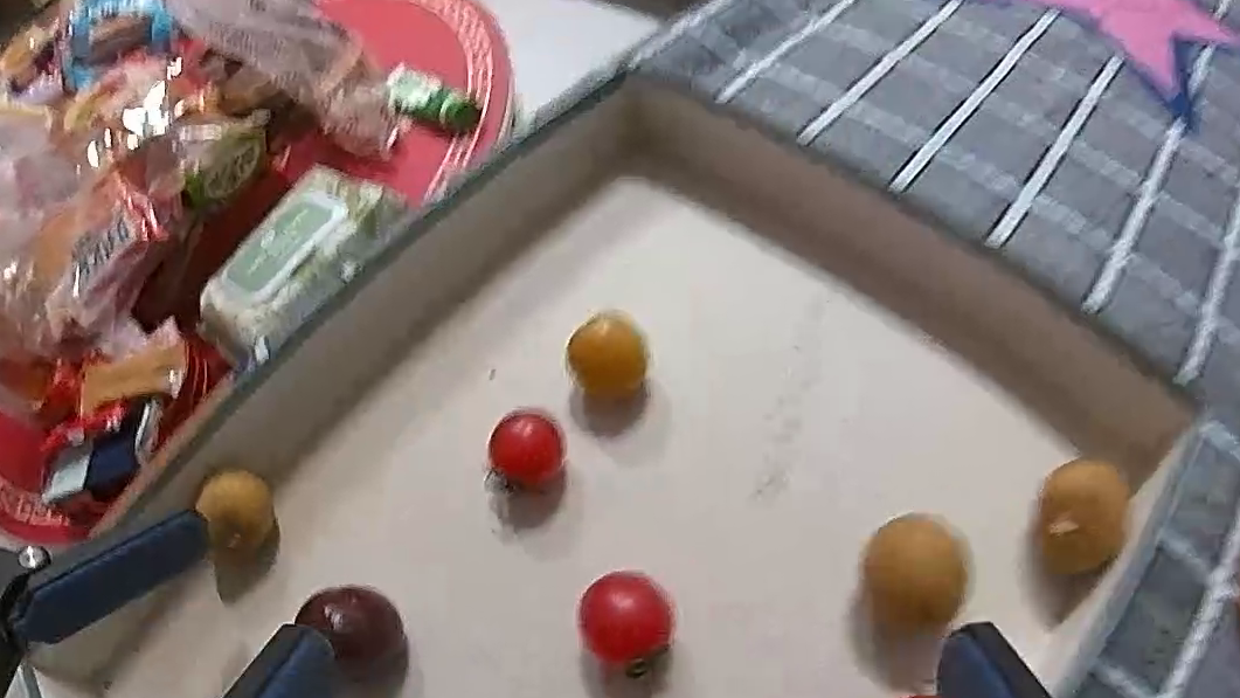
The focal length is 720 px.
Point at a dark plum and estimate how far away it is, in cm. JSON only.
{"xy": [354, 624], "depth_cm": 15.8}
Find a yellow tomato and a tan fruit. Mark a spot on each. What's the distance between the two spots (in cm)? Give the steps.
Yellow tomato: at (608, 356), depth ≈ 18.5 cm
Tan fruit: at (234, 508), depth ≈ 17.9 cm
Difference across the image ≈ 11.3 cm
Depth difference = 18.5 - 17.9 = 0.6 cm
Straight-line distance = sqrt(difference across the image^2 + depth difference^2) = sqrt(11.3^2 + 0.6^2) = 11.3 cm
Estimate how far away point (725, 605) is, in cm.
16.9
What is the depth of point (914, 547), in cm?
14.5
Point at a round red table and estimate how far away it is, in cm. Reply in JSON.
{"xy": [452, 35], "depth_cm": 64.1}
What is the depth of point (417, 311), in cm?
21.7
